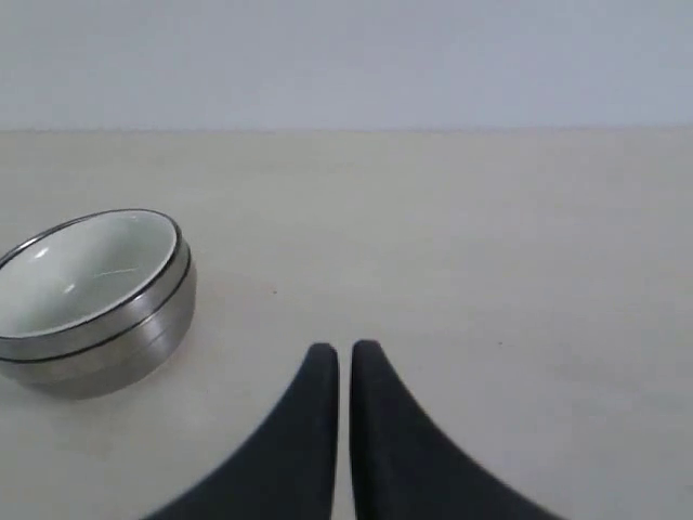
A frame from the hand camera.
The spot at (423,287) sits 41.8 centimetres from the camera.
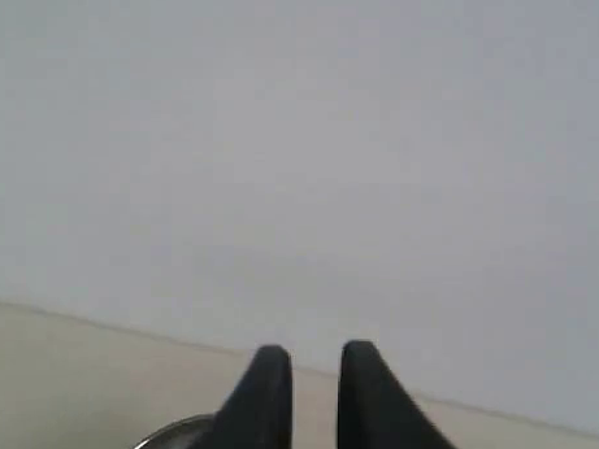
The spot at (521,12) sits 33.8 centimetres from the camera.
